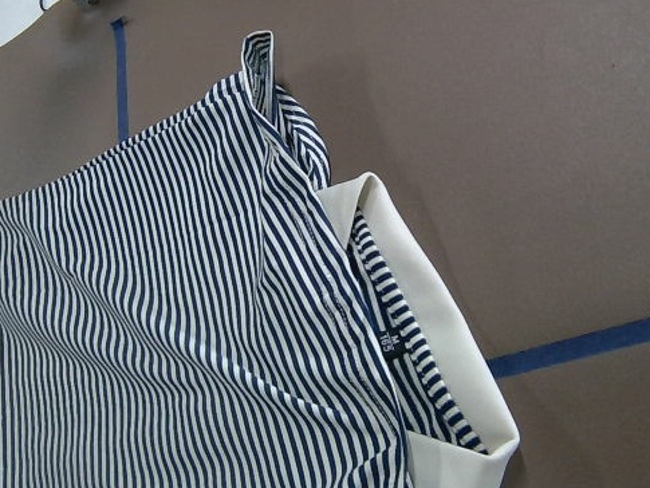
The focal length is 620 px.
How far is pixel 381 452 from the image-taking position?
29.2cm

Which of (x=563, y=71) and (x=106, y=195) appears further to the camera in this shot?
(x=106, y=195)

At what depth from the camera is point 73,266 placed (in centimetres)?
43.7

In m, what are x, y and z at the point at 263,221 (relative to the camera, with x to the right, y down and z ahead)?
(-0.037, -0.013, 0.370)

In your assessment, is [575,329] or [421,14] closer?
[575,329]

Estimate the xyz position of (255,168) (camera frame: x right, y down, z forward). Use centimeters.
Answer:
(-4.3, -4.7, 38.8)

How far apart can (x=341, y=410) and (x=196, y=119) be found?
215 millimetres

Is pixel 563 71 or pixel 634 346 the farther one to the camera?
pixel 563 71

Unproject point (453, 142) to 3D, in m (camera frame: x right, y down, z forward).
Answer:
(0.071, -0.055, 0.338)

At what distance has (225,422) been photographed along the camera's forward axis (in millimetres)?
345

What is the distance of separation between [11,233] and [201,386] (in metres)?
0.225

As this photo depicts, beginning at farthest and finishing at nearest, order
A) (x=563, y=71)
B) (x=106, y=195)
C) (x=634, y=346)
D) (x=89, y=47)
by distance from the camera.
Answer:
(x=89, y=47) → (x=106, y=195) → (x=563, y=71) → (x=634, y=346)

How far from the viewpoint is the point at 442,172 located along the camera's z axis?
0.337m

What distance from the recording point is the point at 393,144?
35.8 cm

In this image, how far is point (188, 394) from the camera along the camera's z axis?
369 mm

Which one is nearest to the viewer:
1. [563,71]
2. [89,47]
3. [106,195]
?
[563,71]

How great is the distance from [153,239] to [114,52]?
0.184 metres

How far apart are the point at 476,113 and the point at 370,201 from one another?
0.075m

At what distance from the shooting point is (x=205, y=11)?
0.470 m

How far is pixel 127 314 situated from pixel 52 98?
24.2 centimetres

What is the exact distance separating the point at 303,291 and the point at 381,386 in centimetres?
7.0

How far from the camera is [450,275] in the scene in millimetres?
317

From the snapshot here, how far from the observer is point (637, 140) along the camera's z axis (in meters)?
0.290
